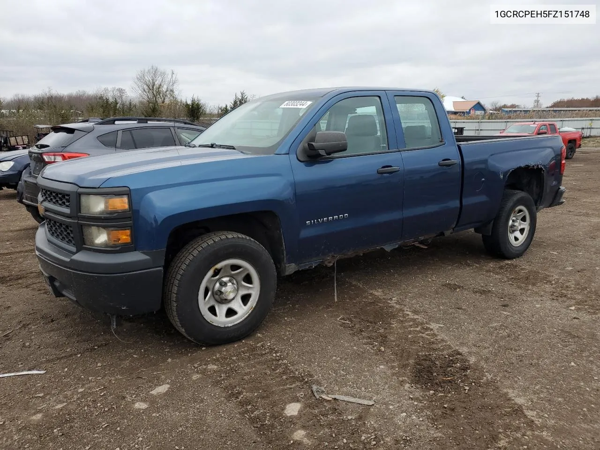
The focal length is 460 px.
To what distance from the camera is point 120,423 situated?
256 centimetres

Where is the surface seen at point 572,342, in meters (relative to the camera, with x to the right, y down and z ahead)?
(2.02, 0.87, 3.44)

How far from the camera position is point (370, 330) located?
12.0 feet

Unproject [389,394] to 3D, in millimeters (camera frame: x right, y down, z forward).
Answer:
(539, 1024, 2805)

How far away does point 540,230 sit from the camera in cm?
715

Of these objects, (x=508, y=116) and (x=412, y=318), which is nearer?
(x=412, y=318)

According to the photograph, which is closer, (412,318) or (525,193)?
(412,318)

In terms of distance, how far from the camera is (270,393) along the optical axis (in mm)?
2834

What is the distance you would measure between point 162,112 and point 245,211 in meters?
28.4

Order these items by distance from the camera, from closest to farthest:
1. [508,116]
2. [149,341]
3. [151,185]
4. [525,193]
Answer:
[151,185], [149,341], [525,193], [508,116]

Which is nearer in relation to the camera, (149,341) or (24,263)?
(149,341)

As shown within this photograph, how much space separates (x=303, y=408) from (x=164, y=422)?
77 centimetres

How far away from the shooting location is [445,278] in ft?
16.0

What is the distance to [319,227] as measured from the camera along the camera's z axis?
3781mm

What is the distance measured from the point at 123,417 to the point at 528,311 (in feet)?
10.8

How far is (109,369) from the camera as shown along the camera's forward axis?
312cm

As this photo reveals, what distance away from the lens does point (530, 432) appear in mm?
2449

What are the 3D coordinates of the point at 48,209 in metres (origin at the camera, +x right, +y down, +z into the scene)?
(-1.82, -0.11, 3.36)

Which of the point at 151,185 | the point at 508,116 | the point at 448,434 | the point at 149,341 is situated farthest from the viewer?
the point at 508,116

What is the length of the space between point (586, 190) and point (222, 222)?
37.0 ft

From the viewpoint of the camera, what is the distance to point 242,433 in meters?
2.47

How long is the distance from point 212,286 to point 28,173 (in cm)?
566

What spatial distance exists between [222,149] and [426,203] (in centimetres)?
200
